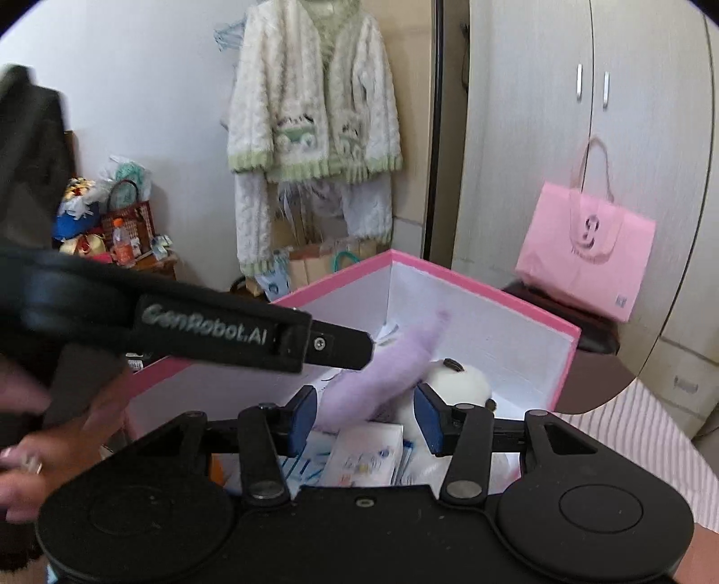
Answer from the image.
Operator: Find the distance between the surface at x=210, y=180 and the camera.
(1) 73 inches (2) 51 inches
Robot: 2
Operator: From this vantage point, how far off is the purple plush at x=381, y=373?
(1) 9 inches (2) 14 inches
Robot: 1
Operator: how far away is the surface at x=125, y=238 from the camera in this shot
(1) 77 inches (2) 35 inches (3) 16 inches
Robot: 2
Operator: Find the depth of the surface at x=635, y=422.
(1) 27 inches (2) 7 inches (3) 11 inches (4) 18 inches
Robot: 3
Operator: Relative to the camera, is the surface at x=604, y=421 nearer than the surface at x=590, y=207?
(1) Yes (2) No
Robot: 1
